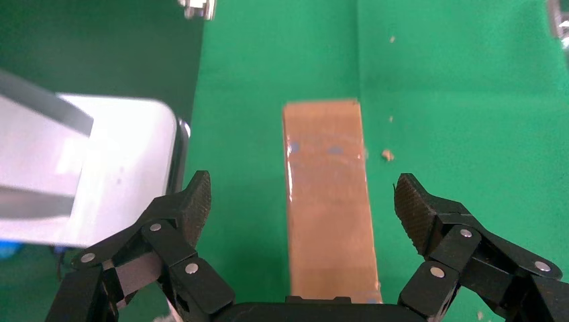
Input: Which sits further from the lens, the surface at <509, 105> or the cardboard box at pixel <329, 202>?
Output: The surface at <509, 105>, I'd say.
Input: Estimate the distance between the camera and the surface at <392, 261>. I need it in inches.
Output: Roughly 15.5 inches.
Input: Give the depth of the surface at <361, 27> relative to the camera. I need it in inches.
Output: I'd estimate 18.7 inches.
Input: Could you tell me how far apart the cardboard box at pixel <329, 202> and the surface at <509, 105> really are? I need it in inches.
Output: 15.8 inches
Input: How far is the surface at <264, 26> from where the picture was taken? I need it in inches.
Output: 19.4 inches from the camera.
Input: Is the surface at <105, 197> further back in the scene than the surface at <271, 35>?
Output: Yes.
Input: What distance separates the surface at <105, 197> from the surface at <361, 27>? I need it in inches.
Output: roughly 29.3 inches
